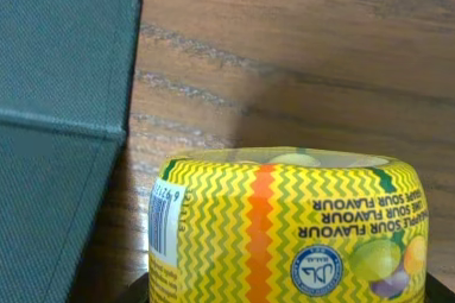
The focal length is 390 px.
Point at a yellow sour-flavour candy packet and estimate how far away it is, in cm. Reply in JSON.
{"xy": [286, 260], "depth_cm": 6.0}
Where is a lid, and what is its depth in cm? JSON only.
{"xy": [8, 125], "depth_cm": 10.8}
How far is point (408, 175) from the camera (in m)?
0.071
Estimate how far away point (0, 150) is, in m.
0.106
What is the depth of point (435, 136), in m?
0.107
